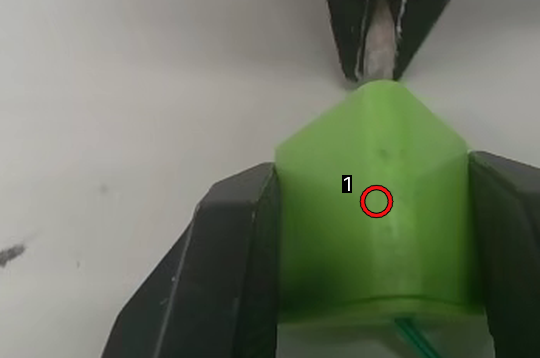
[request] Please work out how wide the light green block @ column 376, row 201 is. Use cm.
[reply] Approximately 2.8cm.
